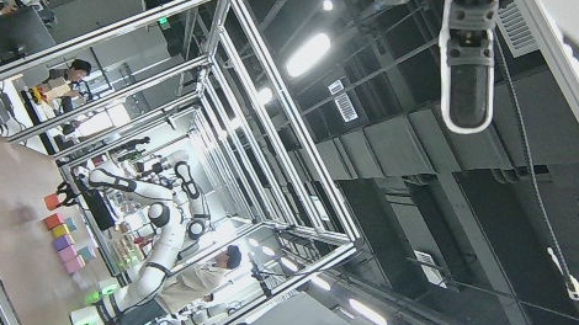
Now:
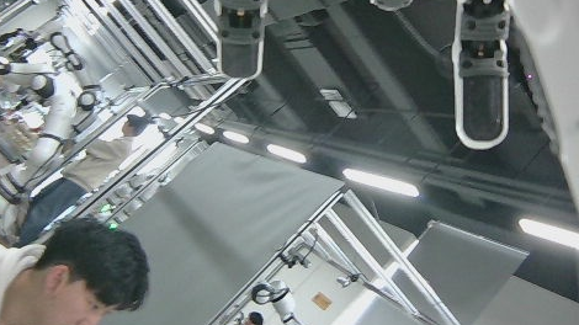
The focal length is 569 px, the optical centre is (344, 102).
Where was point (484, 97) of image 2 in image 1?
moved
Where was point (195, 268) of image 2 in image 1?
out of view
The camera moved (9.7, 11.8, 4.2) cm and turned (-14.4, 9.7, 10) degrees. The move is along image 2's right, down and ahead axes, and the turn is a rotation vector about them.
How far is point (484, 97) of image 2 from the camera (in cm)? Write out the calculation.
Same point in image 1: it moved, so can't triangulate
Depth ≈ 20.4 cm
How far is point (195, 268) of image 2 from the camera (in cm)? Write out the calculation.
Same point in image 1: out of view, so can't triangulate
Depth ≈ 258.9 cm
